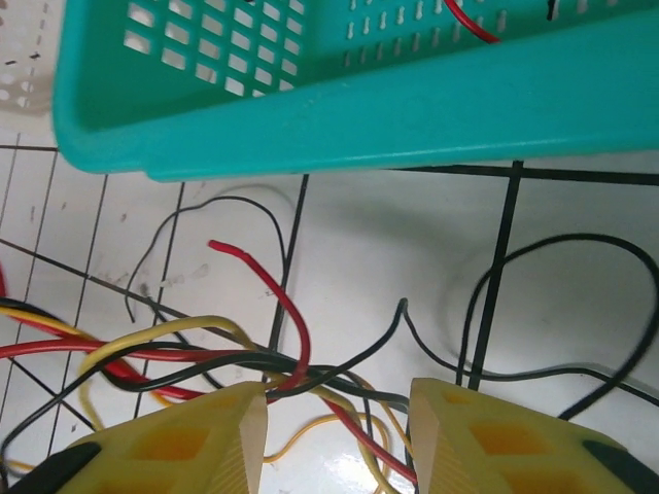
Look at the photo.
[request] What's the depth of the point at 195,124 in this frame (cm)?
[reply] 9.6
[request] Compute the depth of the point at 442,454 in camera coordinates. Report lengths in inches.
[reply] 2.7
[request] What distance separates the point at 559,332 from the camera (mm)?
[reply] 139
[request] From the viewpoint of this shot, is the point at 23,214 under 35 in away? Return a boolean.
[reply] true
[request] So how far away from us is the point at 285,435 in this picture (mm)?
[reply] 196
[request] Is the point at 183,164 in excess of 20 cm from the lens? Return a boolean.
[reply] false
